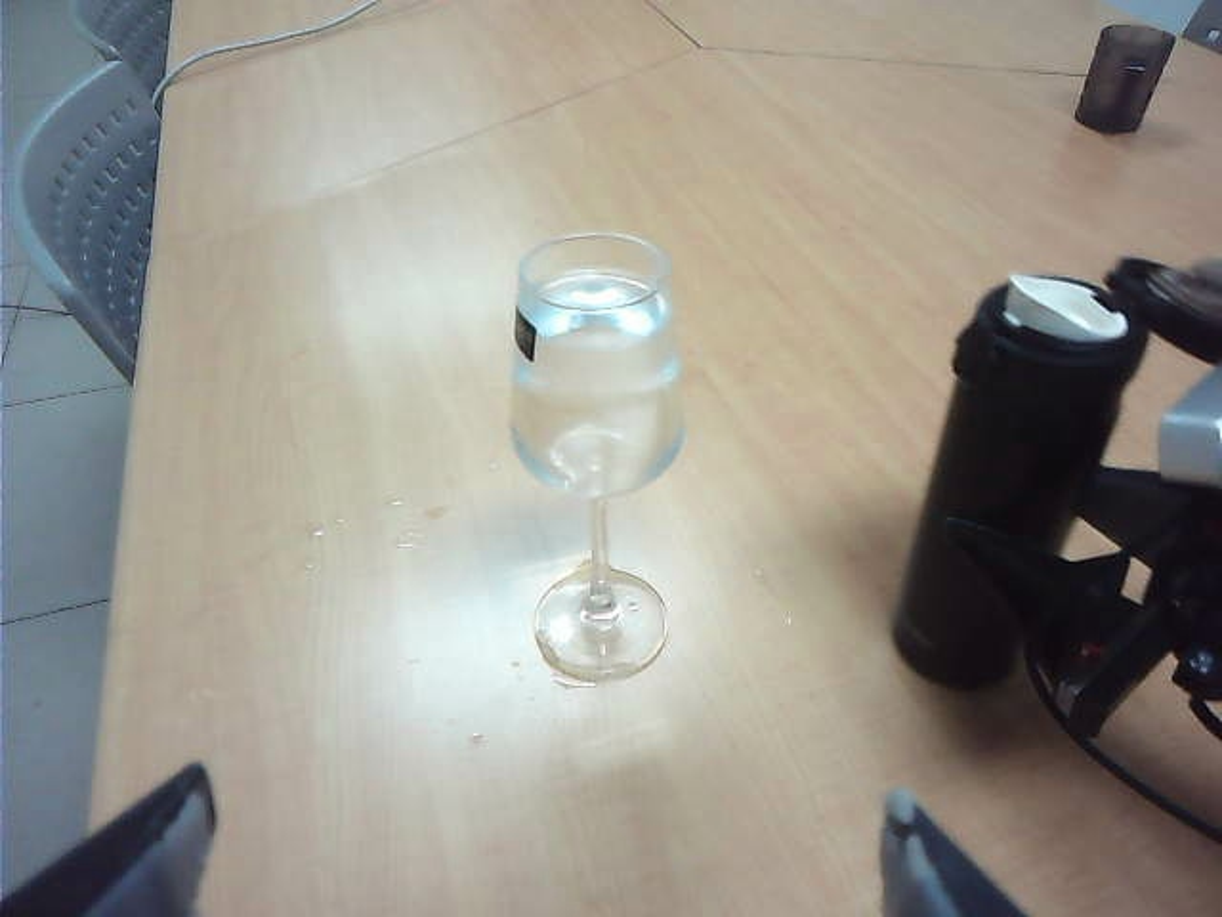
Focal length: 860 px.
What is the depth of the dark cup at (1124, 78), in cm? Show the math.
Actual span ≈ 7.0 cm
Edge pixels: (1091, 67), (1154, 88)
Apparent span = √((1154 - 1091)² + (88 - 67)²) = 66 px
Distance from the camera = focal length × actual span / apparent span = 860 × 7.0 / 66 = 91.2 cm
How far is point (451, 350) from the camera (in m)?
0.667
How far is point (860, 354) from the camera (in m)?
0.667
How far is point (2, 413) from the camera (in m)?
1.766
